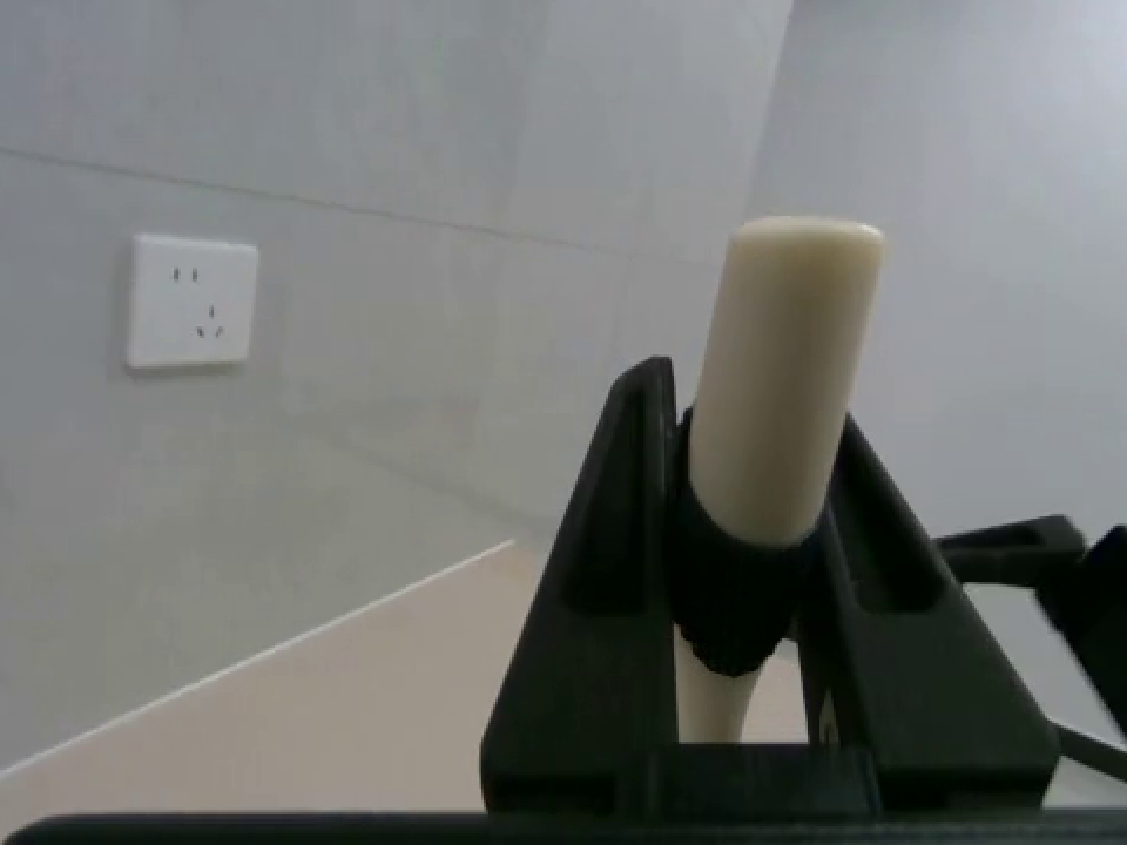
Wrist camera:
**Question:** Now find how far the knife handle is from the socket. Roughly is fine.
**Answer:** I get 58 cm.

**Question:** Width of the socket please. Roughly is fine.
**Answer:** My estimate is 9 cm.

**Question:** Can you tell how far the knife handle is from the camera? Roughly is fine.
**Answer:** It's about 7 cm away.

**Question:** How far back from the lens is the socket? Roughly is fine.
**Answer:** About 53 cm.

